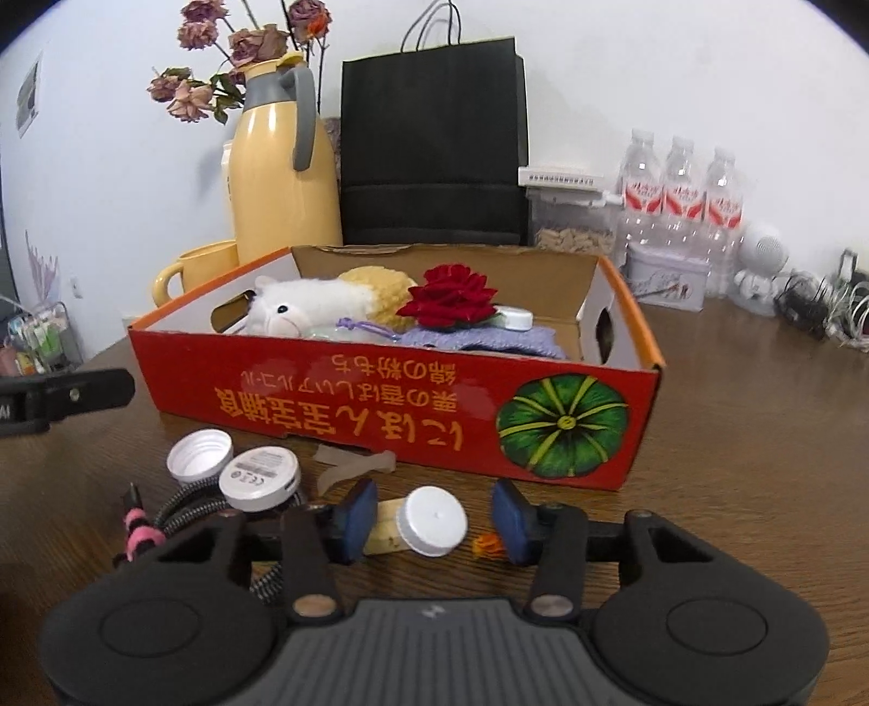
(1) Turning the image 90 degrees clockwise, in which half would the yellow mug land, bottom or top?
Solution: Top
(2) Would the yellow jug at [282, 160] be in the half of this photo touching the neighbouring image if the neighbour went on the right?
Solution: No
(3) Is it untrue that the yellow mug is not right of the lid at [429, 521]?
Solution: No
(4) Suppose a laser rangefinder on the camera measures both. Which reflection returns later, the yellow mug or the lid?
Solution: The yellow mug
(5) If the image is read out row by row starting from the top, is the yellow mug reached after the lid?
Solution: No
(6) Shifting the yellow jug which way, left or right in the camera view, would widen the horizontal gap between it and the lid?
Solution: Left
